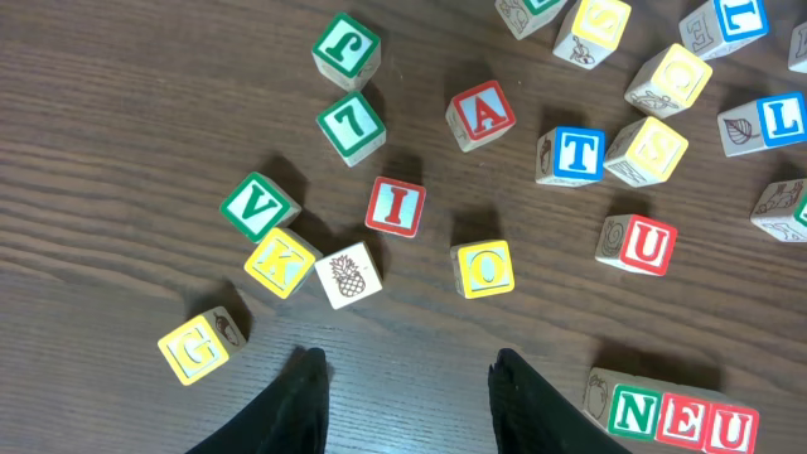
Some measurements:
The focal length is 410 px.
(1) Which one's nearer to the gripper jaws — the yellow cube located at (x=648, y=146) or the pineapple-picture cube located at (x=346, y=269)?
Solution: The pineapple-picture cube.
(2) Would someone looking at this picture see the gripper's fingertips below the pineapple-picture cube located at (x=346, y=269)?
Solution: Yes.
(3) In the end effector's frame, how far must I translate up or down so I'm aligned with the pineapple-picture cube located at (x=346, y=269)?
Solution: Down by 2.0 inches.
